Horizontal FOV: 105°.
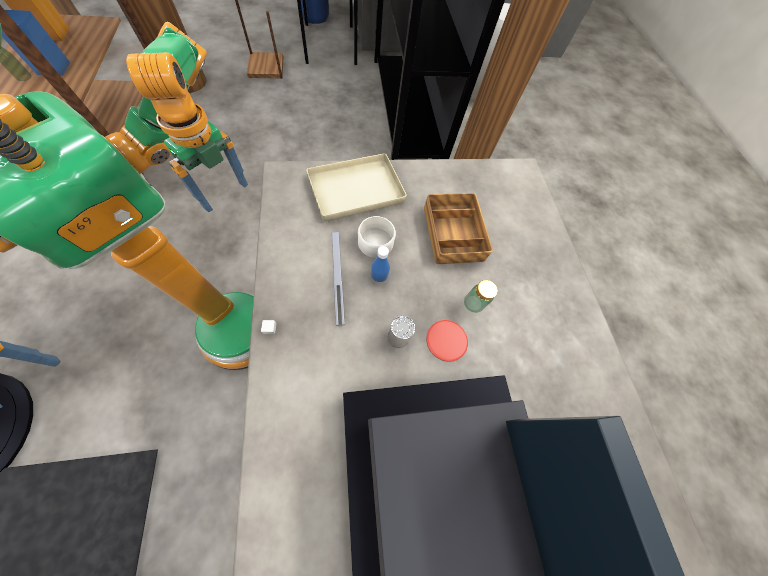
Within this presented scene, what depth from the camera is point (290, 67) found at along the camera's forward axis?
2768mm

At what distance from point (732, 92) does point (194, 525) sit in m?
5.356

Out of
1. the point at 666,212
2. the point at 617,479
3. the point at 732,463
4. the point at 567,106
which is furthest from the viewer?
the point at 567,106

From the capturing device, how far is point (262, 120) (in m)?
2.443

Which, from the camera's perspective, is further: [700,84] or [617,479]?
[700,84]

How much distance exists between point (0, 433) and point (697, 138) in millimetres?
5448

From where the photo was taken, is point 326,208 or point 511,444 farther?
point 326,208

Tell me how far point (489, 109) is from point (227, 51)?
263.3 centimetres

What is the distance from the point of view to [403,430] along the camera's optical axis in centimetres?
50.2

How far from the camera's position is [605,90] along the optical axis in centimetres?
306.1

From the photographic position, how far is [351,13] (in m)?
3.026

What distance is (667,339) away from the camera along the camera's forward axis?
6.316 feet

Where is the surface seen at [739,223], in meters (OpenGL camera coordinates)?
(2.910, 0.528, -2.424)

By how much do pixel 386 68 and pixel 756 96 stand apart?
337.7 cm

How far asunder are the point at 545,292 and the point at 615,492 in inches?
25.79

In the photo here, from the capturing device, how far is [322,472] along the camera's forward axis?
0.645 m

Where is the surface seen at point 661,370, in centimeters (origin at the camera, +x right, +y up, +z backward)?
(171.7, -51.0, -183.2)

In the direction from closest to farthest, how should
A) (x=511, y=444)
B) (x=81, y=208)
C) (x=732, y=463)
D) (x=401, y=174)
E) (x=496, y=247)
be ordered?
1. (x=511, y=444)
2. (x=81, y=208)
3. (x=496, y=247)
4. (x=401, y=174)
5. (x=732, y=463)

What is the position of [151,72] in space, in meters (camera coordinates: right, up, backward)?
(-0.308, 0.286, -0.392)

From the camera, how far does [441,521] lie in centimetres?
45.4

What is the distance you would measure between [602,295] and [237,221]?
254.0cm

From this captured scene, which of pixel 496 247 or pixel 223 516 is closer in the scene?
pixel 496 247

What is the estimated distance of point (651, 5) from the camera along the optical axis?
351.4 centimetres
